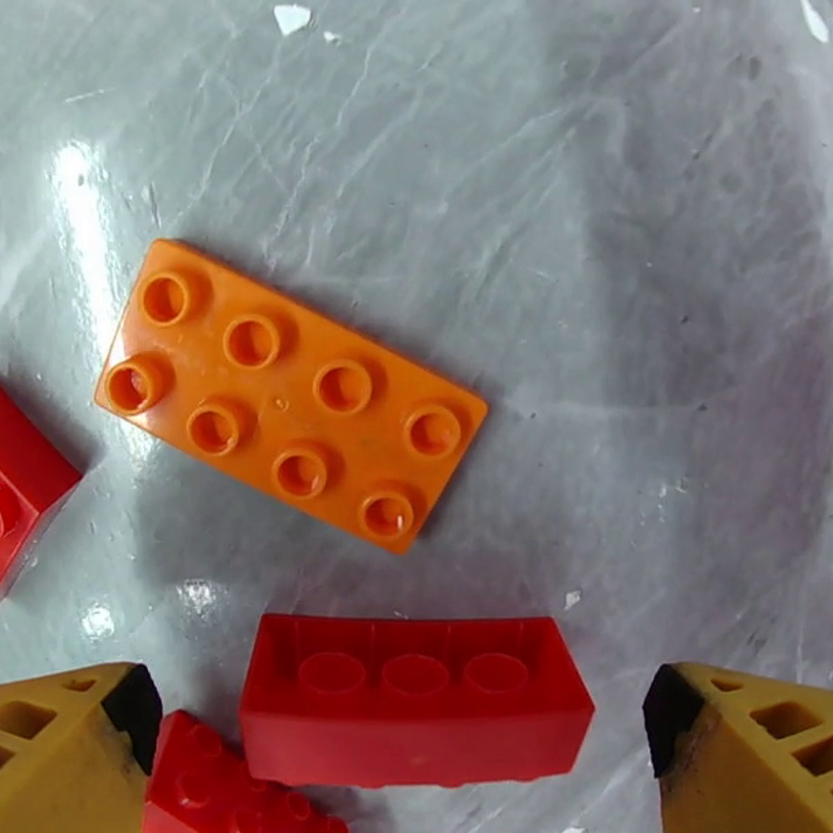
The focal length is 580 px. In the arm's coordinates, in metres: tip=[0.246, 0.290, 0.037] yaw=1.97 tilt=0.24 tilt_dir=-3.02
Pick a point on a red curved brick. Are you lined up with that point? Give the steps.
Red curved brick: pixel (418, 700)
Spot straight below the gripper: (412, 701)
Error right in the picture ≈ 0.001 m
Error up in the picture ≈ -0.001 m
Picture right, in the arm's axes = (cos(yaw), sin(yaw)) = (cos(1.97), sin(1.97)) = (-0.389, 0.921)
Picture up, in the arm's axes = (-sin(yaw), cos(yaw)) = (-0.921, -0.389)
Move = error right * picture right + error up * picture up = 0.001 * (-0.389, 0.921) + (-0.001) * (-0.921, -0.389) = (0.001, 0.001) m
New position = tip + move = (0.246, 0.290) + (0.001, 0.001) = (0.247, 0.291) m
Distance to move = sqrt(0.001^2 + 0.001^2) = 0.001 m
Lined up (within 0.02 m)? 0.001 < 0.02, so yes
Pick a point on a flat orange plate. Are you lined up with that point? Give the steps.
Flat orange plate: pixel (287, 398)
Spot straight below the gripper: (412, 701)
Error right in the picture ≈ -0.019 m
Error up in the picture ≈ 0.049 m
Picture right, in the arm's axes = (cos(yaw), sin(yaw)) = (cos(1.97), sin(1.97)) = (-0.389, 0.921)
Picture up, in the arm's axes = (-sin(yaw), cos(yaw)) = (-0.921, -0.389)
Move = error right * picture right + error up * picture up = -0.019 * (-0.389, 0.921) + 0.049 * (-0.921, -0.389) = (-0.038, -0.037) m
New position = tip + move = (0.246, 0.290) + (-0.038, -0.037) = (0.208, 0.253) m
Distance to move = sqrt((-0.038)^2 + (-0.037)^2) = 0.053 m
Lined up (within 0.02 m)? 0.053 >= 0.02, so no
